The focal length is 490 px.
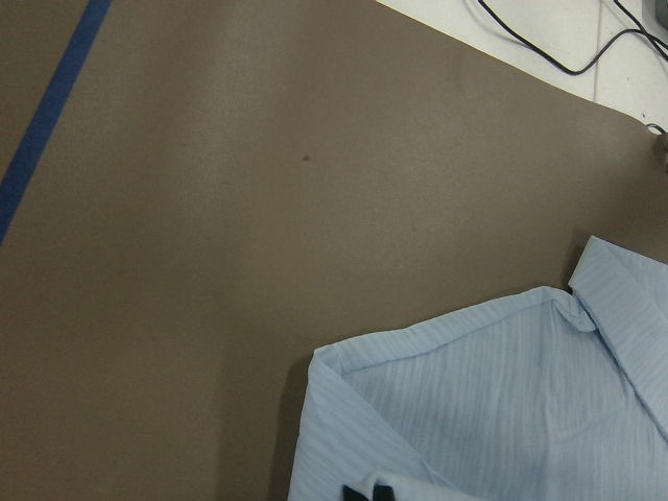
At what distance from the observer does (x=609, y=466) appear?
0.28m

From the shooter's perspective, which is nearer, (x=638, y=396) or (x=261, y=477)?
(x=261, y=477)

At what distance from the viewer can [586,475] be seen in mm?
271

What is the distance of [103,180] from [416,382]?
18.1cm

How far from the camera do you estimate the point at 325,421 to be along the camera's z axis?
227mm

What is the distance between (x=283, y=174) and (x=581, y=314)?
0.642ft

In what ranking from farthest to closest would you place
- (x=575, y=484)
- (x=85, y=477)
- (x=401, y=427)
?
(x=575, y=484)
(x=401, y=427)
(x=85, y=477)

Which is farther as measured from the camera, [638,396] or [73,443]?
[638,396]

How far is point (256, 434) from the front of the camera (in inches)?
8.65

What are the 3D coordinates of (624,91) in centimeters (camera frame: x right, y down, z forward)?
(30.9, -17.3, 51.5)

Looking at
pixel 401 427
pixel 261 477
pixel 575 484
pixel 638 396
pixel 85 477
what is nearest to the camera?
pixel 85 477

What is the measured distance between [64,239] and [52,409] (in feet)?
0.23

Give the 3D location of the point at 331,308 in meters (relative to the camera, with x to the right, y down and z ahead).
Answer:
(-0.002, 0.028, 0.245)

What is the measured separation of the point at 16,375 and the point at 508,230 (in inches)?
10.25

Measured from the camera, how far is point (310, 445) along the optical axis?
221mm

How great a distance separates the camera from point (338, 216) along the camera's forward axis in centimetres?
25.7

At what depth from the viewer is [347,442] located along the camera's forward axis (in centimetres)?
22.7

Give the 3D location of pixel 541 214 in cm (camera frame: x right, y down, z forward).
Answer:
(12.9, -2.4, 30.3)

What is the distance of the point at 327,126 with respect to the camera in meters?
0.27

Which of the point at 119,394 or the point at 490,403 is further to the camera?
the point at 490,403

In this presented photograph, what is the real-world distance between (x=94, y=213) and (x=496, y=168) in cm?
22.5

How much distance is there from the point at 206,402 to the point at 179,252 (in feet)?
0.23

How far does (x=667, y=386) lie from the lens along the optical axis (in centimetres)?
30.4
